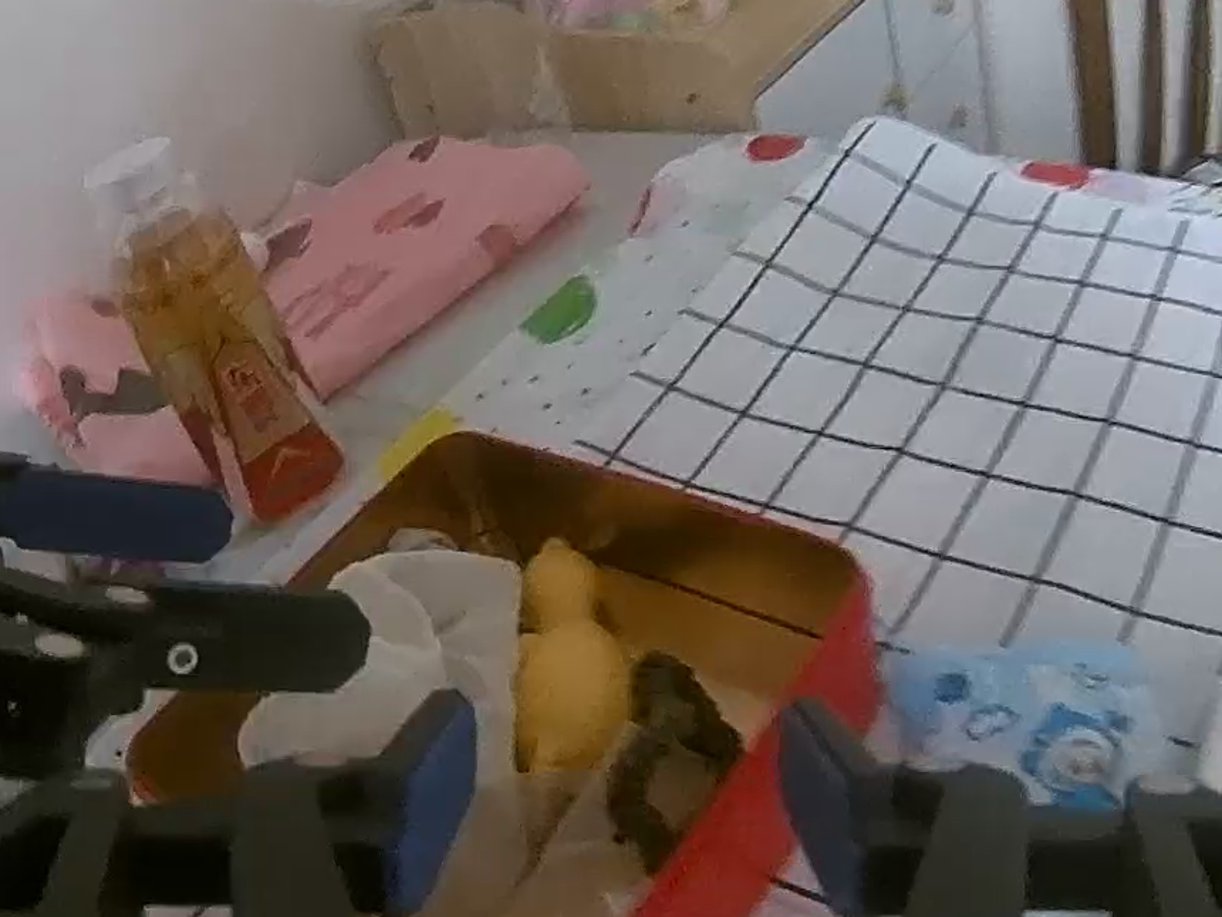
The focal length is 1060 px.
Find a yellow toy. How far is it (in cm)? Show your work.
Pixel: (573, 678)
Edge pixels: (519, 655), (625, 655)
Size in the image = 625 − 519 = 106 px
True size ≈ 3.4 cm
Distance = focal length × true size / size in the image = 1060 × 3.4 / 106 = 34.0 cm
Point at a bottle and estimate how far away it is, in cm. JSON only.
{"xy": [186, 286], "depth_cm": 42.5}
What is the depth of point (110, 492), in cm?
21.7
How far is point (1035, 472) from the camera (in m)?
0.404
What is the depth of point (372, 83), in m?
0.879
